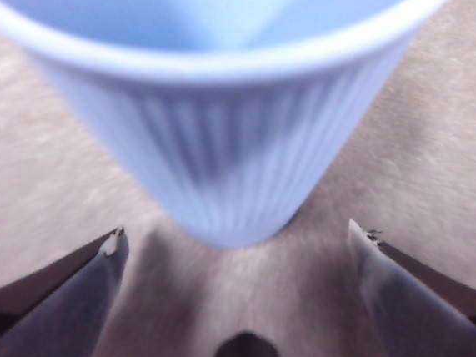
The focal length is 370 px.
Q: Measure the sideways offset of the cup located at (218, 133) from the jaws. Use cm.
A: Left: 0.3 centimetres
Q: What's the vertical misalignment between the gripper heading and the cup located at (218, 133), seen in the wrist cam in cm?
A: Up: 5.8 centimetres
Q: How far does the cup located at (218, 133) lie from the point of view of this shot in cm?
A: 5.3 centimetres
